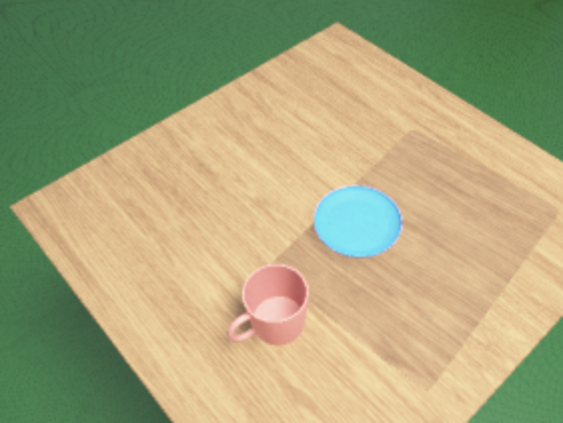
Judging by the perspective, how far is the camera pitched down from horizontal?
~53°
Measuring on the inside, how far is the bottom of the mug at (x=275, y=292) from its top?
~8.8 centimetres
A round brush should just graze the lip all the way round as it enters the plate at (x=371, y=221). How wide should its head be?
~15.3 centimetres
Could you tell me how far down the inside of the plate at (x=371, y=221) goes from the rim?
~1.5 centimetres
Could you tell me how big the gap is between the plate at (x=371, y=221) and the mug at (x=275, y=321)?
~11.0 centimetres
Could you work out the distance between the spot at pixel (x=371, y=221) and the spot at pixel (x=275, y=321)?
~30.3 centimetres
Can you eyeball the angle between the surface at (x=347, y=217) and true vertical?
~90°
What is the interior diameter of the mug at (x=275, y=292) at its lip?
~9.1 centimetres
